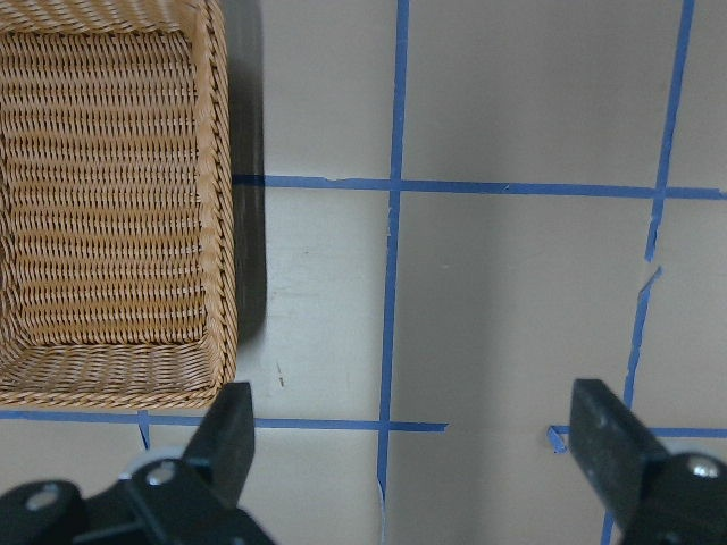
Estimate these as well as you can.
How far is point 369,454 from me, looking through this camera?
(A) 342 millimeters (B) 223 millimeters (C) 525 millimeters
C
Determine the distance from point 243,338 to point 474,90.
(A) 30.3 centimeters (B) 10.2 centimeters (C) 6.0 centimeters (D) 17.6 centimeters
A
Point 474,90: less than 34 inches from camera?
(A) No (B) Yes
B
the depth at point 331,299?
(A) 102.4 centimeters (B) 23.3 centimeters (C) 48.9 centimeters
C
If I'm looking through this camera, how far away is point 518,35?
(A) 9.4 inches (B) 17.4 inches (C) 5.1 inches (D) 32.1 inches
B
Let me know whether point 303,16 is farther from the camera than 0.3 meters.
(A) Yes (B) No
A
